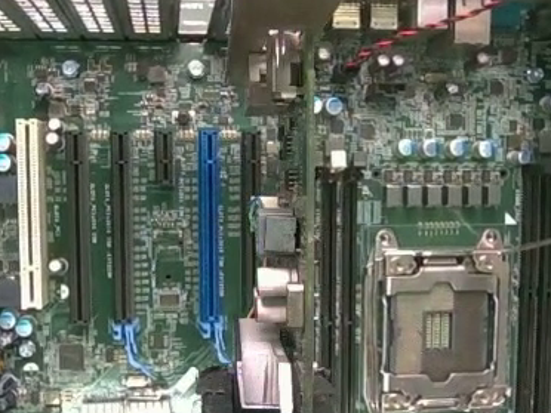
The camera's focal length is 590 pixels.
Prompt: Depth of the spot at (22,151) from the viewer? Reply in plain English.
Response: Close to 25.3 centimeters.

Prompt: What's the length of the vector from the spot at (234,247) to the spot at (476,191)? Reply in plain English.
Response: It's about 12.2 centimeters.

Prompt: Is the spot at (353,65) in excess of 60 centimeters from the lens? Reply YES or NO.
Response: NO.

Prompt: In this photo, does the spot at (476,191) lie less than 70 centimeters from the point the shot was taken from? Reply YES or NO.
Response: YES.

Prompt: The spot at (89,145) is less than 50 centimeters from camera, true? Reply YES or NO.
Response: YES.

Prompt: Tell me the distance between the spot at (353,65) and the spot at (193,276). Reply in plain English.
Response: The distance is about 12.3 centimeters.

